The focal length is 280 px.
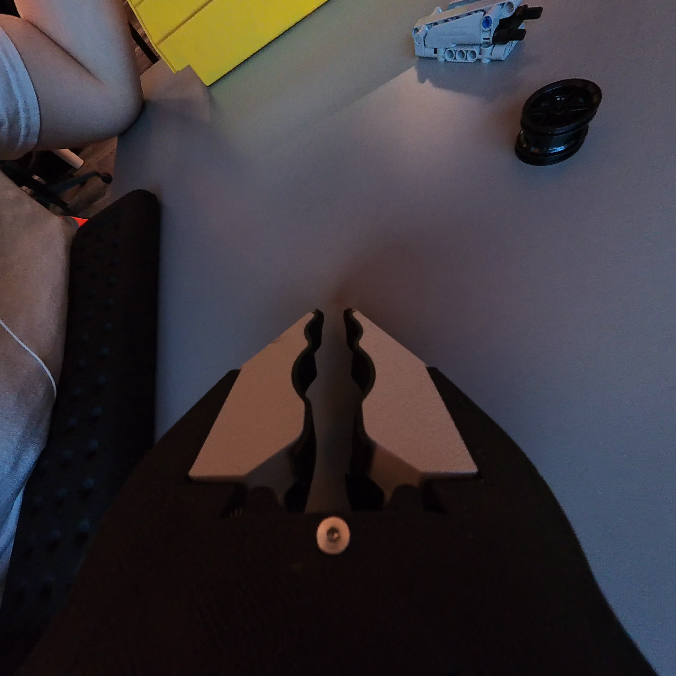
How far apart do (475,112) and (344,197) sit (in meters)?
0.093

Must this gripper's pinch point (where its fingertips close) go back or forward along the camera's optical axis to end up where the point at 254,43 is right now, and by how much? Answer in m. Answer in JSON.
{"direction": "forward", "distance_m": 0.141}

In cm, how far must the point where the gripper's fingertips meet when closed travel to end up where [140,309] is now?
16.2

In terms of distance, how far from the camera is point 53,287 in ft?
0.776

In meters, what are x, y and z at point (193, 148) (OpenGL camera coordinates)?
(-0.149, 0.196, -0.293)

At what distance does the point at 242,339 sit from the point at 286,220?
0.093 m

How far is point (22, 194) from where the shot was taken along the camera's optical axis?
0.269 metres

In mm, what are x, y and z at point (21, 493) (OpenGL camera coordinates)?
(-206, -101, -185)

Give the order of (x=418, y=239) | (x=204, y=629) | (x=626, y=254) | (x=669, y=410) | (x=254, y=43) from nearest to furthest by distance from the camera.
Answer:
1. (x=204, y=629)
2. (x=669, y=410)
3. (x=626, y=254)
4. (x=418, y=239)
5. (x=254, y=43)

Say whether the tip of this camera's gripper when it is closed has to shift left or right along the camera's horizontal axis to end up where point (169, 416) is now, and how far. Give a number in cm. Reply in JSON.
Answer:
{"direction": "left", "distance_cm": 11.0}

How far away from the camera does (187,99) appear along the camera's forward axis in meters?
0.335

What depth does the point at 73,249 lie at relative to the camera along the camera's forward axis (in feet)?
0.888

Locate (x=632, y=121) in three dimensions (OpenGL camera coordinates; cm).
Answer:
(14.3, 10.5, -13.8)

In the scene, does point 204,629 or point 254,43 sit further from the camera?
point 254,43

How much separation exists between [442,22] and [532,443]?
0.257 meters

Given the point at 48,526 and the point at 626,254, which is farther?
the point at 48,526

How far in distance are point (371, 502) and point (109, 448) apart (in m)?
0.158

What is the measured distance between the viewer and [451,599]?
0.043 m

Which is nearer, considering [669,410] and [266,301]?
[669,410]

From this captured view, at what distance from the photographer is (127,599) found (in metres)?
0.043

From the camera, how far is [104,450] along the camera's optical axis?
6.69 inches

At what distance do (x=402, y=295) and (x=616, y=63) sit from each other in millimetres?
166

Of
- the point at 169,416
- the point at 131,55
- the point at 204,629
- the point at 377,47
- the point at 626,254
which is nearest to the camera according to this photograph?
the point at 204,629

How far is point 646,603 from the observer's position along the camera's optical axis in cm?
8.9

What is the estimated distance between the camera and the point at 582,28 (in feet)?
0.540

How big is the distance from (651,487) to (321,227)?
0.646ft

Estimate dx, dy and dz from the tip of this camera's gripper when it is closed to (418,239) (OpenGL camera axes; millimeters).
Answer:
(47, 43, -8)
